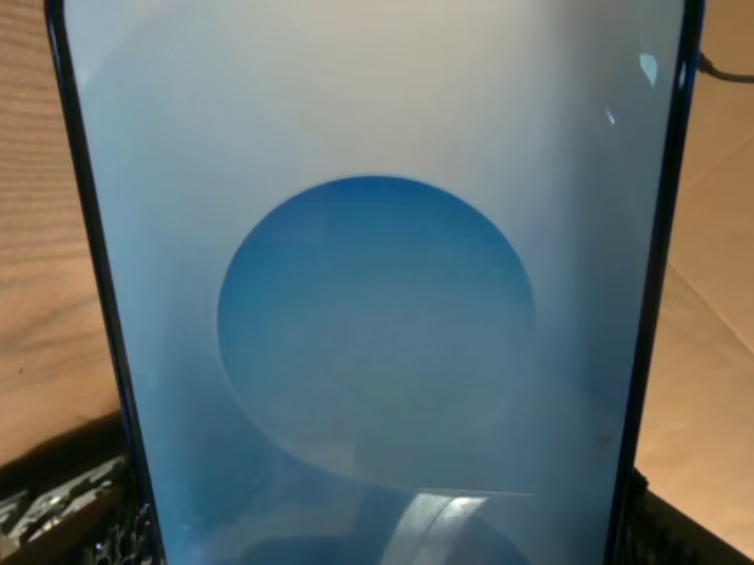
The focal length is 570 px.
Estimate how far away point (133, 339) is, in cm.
8.0
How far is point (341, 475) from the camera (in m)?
0.087
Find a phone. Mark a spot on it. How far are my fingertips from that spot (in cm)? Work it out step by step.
Where the fingertips would meet: at (381, 515), depth ≈ 9.5 cm
Phone: at (376, 168), depth ≈ 7.4 cm
Forward = object depth − fingertip depth = 7.4 − 9.5 = -2.1 cm
Right of the fingertips ≈ 0.0 cm
Down from the fingertips ≈ -5.3 cm
Straight-line distance = √(forward² + right² + down²) = √((-2.1)² + 0.0² + (-5.3)²) = 5.7 cm
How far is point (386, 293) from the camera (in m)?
0.079
